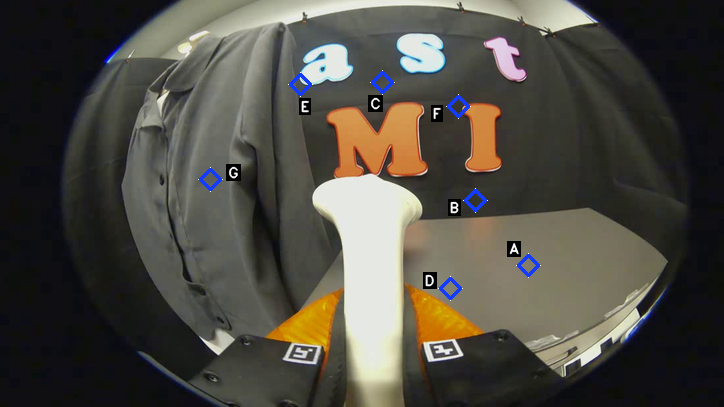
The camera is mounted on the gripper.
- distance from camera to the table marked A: 7.9 in
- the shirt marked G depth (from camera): 8.5 in
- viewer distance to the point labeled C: 28.4 in
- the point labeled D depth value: 7.9 in
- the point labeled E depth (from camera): 30.1 in
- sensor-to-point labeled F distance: 28.1 in
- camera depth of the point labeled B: 32.1 in
